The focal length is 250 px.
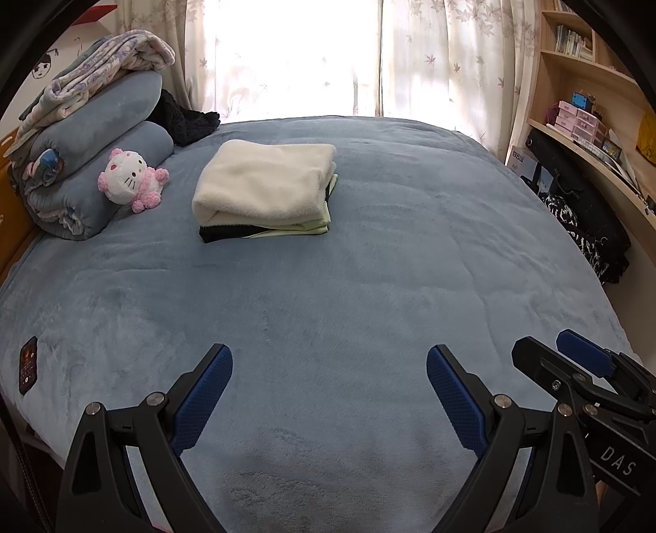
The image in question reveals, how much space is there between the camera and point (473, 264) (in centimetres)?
43.0

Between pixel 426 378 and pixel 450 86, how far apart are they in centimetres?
143.6

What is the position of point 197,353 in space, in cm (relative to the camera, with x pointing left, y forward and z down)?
(17.5, 29.9, 10.1)

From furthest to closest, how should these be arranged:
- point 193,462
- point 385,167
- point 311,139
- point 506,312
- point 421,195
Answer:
point 311,139
point 385,167
point 421,195
point 506,312
point 193,462

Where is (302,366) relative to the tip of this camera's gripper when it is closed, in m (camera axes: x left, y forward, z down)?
(0.030, 0.167, 0.073)

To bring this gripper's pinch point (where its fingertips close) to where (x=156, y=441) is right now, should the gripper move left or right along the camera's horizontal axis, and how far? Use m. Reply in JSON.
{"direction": "left", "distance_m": 0.048}

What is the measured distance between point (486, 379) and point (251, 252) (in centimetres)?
43.3

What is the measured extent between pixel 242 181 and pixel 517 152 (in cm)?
146.8

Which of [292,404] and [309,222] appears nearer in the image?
[292,404]

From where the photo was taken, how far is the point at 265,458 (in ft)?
0.704

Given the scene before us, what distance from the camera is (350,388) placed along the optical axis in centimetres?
27.8

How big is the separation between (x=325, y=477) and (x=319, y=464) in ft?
0.051

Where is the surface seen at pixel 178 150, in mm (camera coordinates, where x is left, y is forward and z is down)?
(640, 857, -554)

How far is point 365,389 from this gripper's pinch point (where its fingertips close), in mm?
180

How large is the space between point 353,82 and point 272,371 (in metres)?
1.346

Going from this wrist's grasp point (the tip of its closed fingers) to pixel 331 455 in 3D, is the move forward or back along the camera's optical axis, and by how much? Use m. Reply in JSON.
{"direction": "forward", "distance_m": 0.090}

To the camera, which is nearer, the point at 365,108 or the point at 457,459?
the point at 457,459

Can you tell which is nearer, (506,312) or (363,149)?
(506,312)

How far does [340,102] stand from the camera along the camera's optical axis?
110.4 centimetres

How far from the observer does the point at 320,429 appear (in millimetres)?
241

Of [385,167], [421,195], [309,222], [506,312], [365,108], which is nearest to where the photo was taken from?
[506,312]

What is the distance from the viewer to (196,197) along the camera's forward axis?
40.4 centimetres

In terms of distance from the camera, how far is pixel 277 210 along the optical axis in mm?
441

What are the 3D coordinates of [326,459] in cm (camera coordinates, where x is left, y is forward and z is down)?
(0.1, 21.7, 19.0)

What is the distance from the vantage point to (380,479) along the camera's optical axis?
19.9 cm

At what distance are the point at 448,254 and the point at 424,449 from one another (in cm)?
35.0

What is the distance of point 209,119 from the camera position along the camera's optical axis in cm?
93.5
